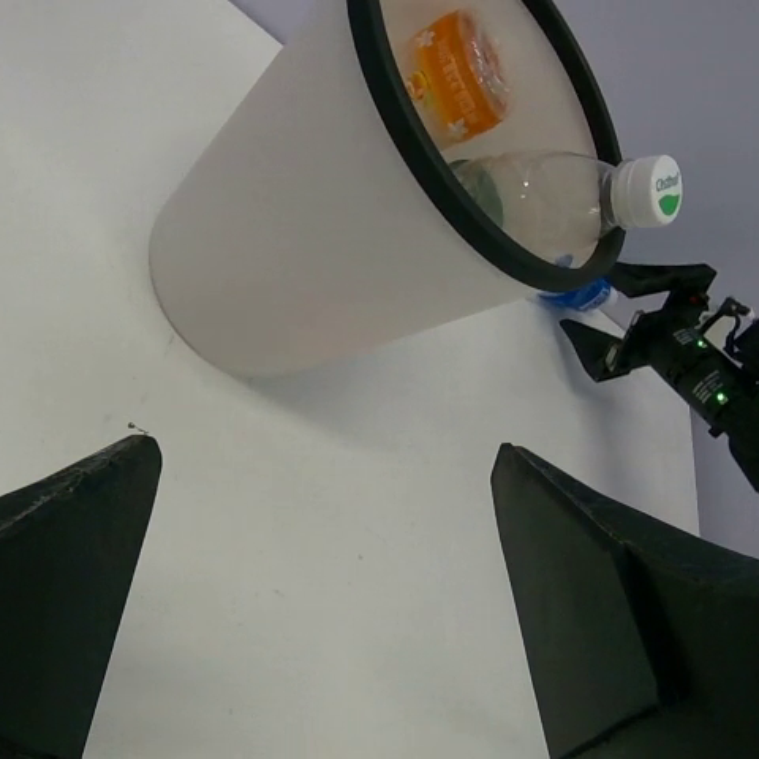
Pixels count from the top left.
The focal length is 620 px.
the white cap @ 644,182, width
[centimetres] Answer: 3.0 cm
Compute the norm of the vector from the white cap @ 644,182 to the bottle @ 557,201. [centimetres] Answer: 4.0 cm
